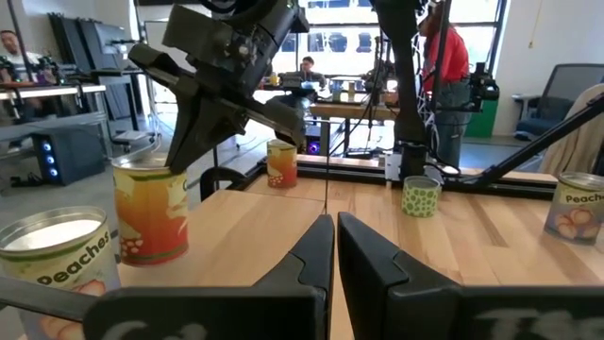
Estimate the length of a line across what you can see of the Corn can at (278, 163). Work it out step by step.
Actual span ≈ 6.4 cm
Endpoints: (267, 163), (296, 163)
Span in pixels = 296 - 267 = 29 px
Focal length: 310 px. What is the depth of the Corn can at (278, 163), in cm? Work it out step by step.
Depth = focal length * actual span / span in pixels = 310 * 6.4 / 29 = 68.4 cm
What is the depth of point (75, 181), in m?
2.755
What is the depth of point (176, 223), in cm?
30.4
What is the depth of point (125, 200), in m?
0.277
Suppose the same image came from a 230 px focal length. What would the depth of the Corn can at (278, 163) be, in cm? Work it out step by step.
Depth = focal length * actual span / span in pixels = 230 * 6.4 / 29 = 50.8 cm
